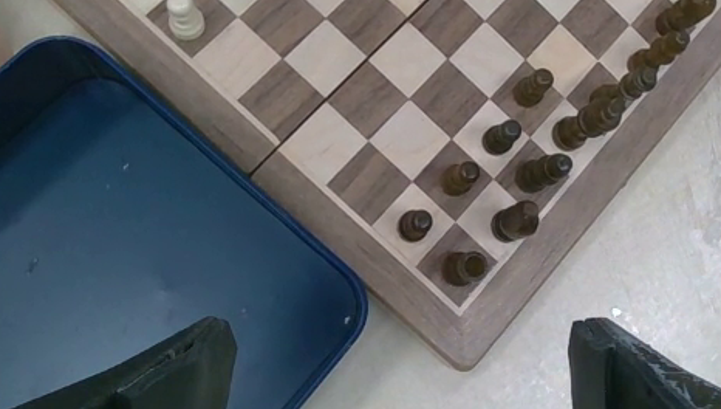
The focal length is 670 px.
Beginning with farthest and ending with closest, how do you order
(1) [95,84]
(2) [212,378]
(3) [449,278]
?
1. (1) [95,84]
2. (3) [449,278]
3. (2) [212,378]

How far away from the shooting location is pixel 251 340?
0.337 metres

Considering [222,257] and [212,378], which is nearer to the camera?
[212,378]

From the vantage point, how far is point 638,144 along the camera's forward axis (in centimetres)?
35.1

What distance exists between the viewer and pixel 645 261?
1.203ft

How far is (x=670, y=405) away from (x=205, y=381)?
8.5 cm

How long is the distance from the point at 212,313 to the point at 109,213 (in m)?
0.070

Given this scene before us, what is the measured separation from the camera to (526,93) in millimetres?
339

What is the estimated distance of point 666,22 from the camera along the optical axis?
35.3 cm

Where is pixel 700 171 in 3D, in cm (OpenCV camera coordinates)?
(20.5, -2.0, 37.9)

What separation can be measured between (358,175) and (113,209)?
0.393 ft

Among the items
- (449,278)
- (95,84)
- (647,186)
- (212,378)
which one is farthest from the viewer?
(647,186)

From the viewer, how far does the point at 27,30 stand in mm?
351

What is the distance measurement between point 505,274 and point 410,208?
5.9 cm

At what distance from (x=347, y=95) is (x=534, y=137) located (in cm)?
10.0

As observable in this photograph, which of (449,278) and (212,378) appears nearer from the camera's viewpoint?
(212,378)

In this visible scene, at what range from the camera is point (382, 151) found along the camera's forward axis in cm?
33.4

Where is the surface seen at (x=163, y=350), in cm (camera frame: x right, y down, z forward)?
(-3.4, 2.6, 12.2)

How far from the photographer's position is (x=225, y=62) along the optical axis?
1.092ft

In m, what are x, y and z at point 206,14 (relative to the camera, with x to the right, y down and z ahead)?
(-0.073, -0.092, 0.336)

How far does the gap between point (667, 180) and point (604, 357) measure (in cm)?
29.1

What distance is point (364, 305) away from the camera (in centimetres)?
29.0

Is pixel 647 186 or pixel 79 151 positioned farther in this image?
pixel 647 186
